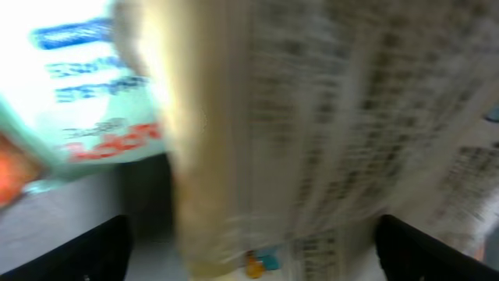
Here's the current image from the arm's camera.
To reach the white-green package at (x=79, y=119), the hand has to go left.
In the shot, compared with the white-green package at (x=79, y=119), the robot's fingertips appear lower.
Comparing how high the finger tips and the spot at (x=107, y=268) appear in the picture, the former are higher.
